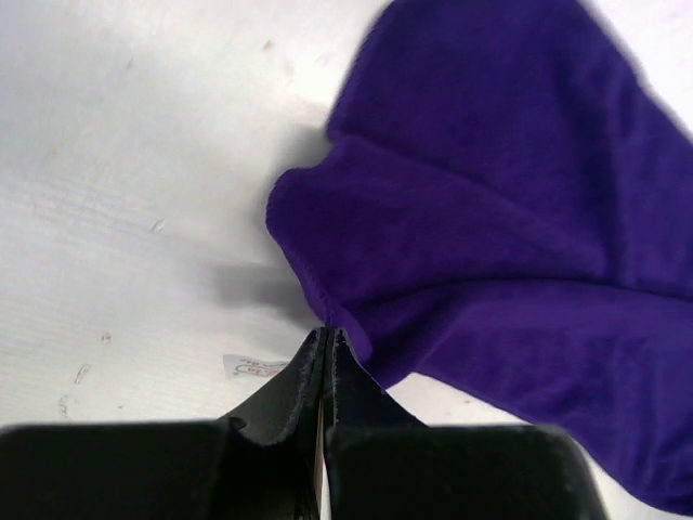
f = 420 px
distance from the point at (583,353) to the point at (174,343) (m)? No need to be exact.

0.27 m

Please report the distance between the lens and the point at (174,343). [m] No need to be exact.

0.21 m

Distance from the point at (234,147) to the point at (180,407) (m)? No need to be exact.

0.14 m

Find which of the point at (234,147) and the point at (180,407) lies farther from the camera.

The point at (180,407)

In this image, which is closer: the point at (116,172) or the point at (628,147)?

The point at (116,172)

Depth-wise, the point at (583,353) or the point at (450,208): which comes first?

The point at (450,208)

